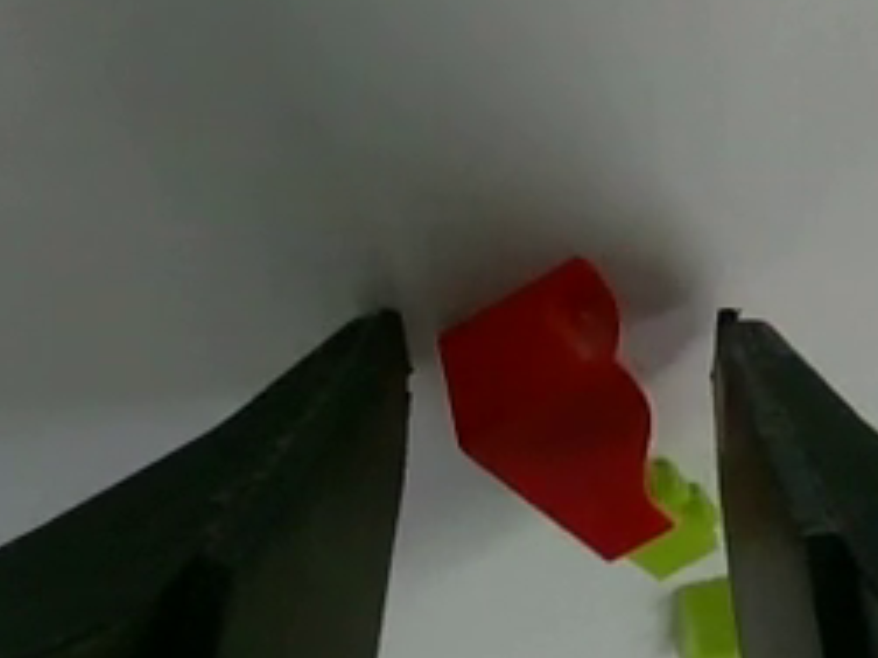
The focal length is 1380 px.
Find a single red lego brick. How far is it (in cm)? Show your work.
Position in the image: (550, 404)
Edge pixels: (467, 450), (644, 394)
Size in pixels = sqrt((644 - 467)^2 + (450 - 394)^2) = 186 px
Real size: about 1.9 cm
Depth = focal length * real size / size in pixels = 1380 * 1.9 / 186 = 14.1 cm
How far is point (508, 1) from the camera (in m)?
0.124
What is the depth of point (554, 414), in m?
0.142
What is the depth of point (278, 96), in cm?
12.5
